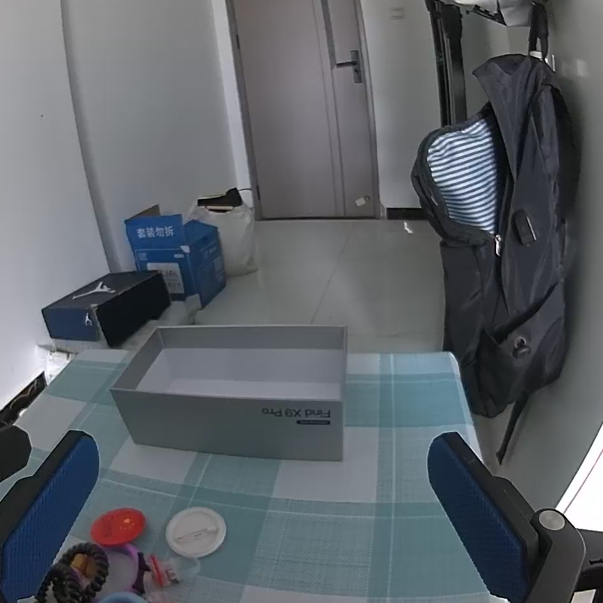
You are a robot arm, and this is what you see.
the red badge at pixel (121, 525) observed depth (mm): 241
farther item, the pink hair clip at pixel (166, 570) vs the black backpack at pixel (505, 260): black backpack
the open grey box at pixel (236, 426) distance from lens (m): 0.285
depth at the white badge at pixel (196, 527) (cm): 24.5
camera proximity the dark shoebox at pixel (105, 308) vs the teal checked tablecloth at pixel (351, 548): teal checked tablecloth
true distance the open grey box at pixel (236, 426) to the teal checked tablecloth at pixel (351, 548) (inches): 4.8
